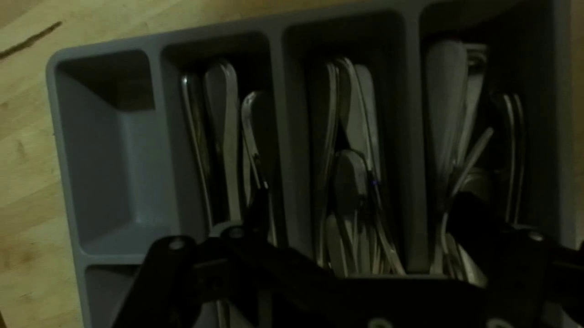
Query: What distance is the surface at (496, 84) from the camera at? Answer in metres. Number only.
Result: 0.171
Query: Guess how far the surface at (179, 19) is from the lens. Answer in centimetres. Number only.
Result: 21.2
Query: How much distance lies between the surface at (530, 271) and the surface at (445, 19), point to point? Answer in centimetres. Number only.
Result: 11.8
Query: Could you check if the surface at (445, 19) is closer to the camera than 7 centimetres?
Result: No.
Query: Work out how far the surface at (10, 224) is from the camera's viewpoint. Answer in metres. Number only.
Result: 0.258
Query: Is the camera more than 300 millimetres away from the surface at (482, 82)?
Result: No.
